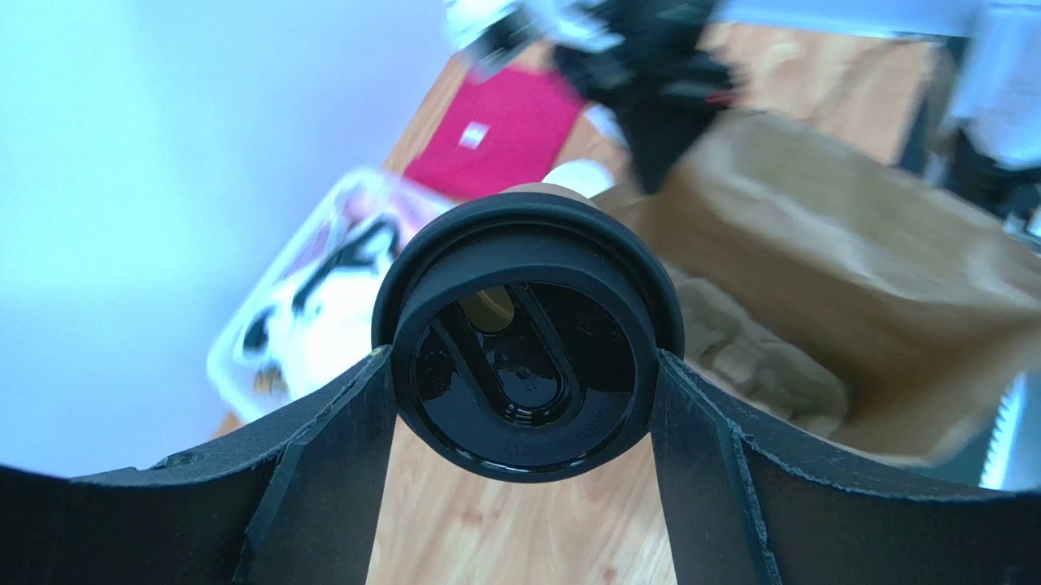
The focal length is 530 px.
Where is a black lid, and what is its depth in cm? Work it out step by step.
Location: (528, 335)
Opposite edges: (386, 278), (655, 392)
Span in the image = √((655 − 386)² + (392 − 278)²) = 292 px
True span ≈ 7.8 cm
Distance = focal length × true span ÷ span in the image = 530 × 7.8 ÷ 292 = 14.2 cm
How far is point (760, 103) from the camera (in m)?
0.708
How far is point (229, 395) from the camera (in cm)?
66.2
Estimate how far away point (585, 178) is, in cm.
61.8
